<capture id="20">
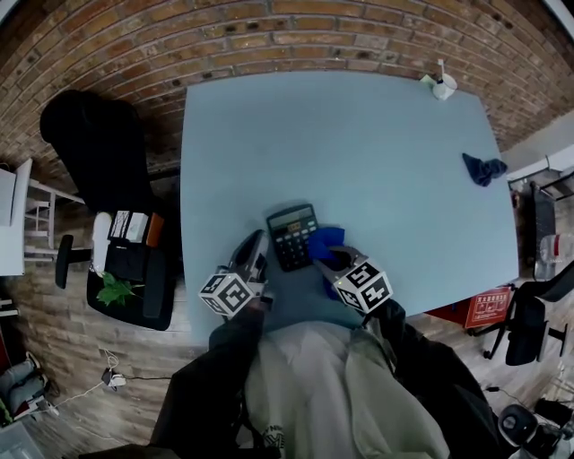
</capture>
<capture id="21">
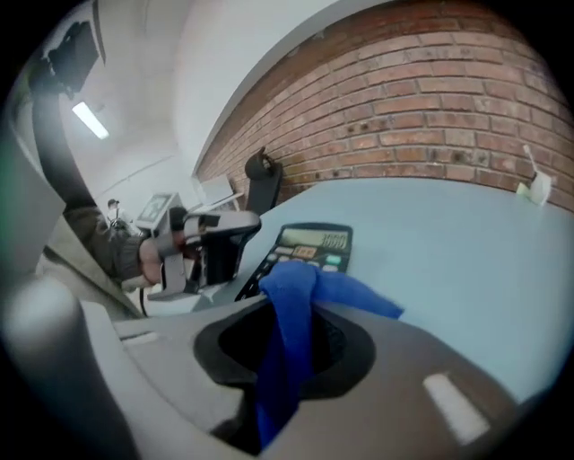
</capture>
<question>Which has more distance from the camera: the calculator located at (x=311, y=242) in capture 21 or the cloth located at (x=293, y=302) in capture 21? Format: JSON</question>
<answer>{"value": "calculator"}</answer>
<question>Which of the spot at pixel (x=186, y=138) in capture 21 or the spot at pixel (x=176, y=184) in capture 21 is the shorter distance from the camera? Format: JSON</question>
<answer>{"value": "spot at pixel (x=186, y=138) in capture 21"}</answer>
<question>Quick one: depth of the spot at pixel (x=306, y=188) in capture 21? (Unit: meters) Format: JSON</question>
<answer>{"value_m": 0.789}</answer>
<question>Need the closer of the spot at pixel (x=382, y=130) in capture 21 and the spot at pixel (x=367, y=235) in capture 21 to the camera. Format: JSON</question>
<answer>{"value": "spot at pixel (x=367, y=235) in capture 21"}</answer>
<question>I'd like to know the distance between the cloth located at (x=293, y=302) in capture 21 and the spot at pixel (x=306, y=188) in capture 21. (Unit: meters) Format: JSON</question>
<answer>{"value_m": 0.767}</answer>
